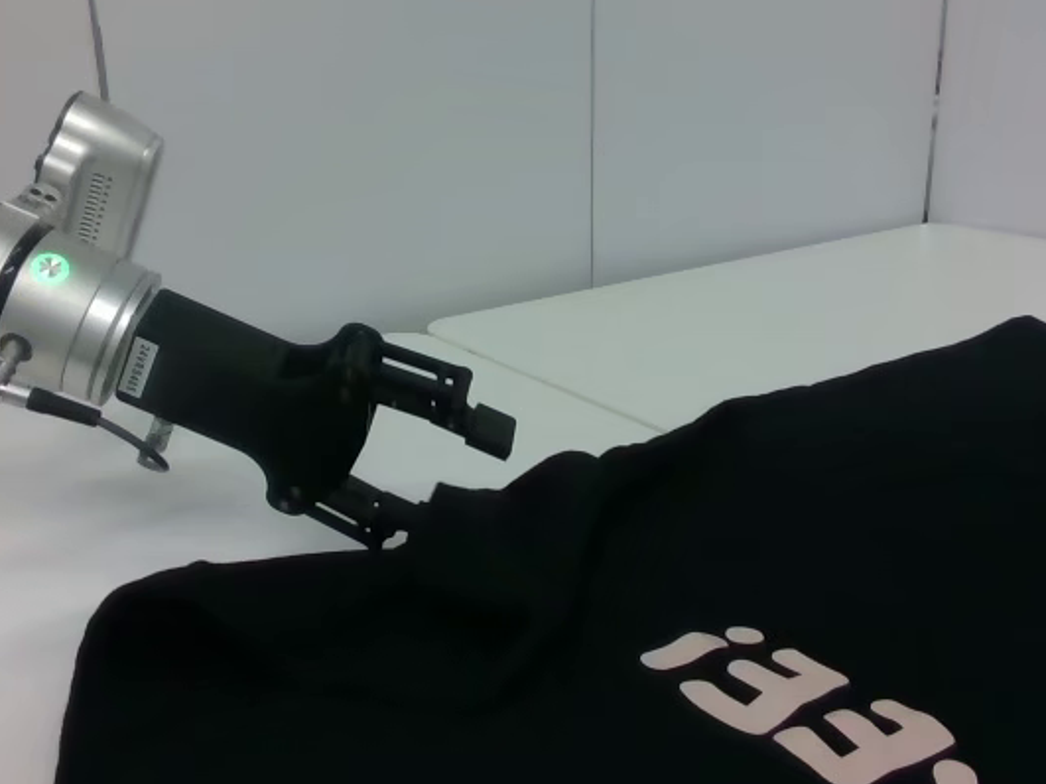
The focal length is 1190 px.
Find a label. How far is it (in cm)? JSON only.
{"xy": [142, 355], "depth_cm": 46.8}
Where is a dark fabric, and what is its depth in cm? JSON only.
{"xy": [877, 517], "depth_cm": 54.4}
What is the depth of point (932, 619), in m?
0.468
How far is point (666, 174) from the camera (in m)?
1.045
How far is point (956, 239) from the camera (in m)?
1.151
